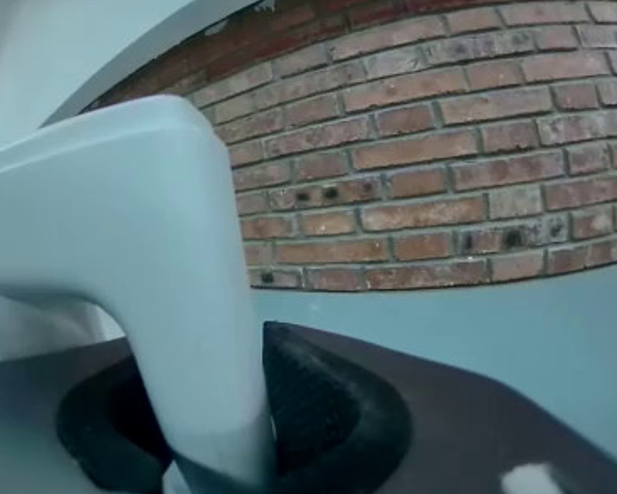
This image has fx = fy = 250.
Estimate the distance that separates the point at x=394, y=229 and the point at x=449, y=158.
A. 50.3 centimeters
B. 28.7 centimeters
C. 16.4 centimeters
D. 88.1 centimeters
C
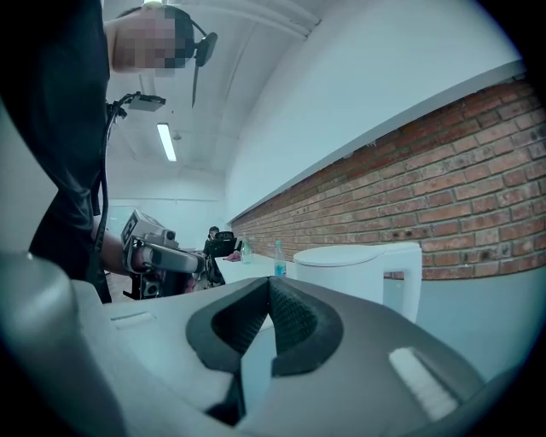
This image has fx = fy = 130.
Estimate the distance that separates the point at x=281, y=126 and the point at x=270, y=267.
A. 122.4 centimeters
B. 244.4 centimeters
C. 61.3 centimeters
A
